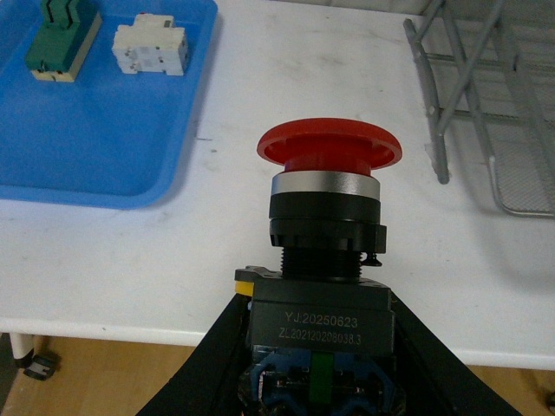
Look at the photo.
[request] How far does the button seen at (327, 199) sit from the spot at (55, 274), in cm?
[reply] 30.9 cm.
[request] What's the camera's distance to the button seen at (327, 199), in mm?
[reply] 77 mm.
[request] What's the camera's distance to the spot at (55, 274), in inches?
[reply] 11.8 in.
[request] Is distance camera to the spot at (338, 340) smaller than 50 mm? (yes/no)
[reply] No.
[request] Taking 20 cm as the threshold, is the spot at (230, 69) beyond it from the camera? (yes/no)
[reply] Yes.
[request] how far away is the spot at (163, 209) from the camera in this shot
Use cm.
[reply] 33.8 cm.
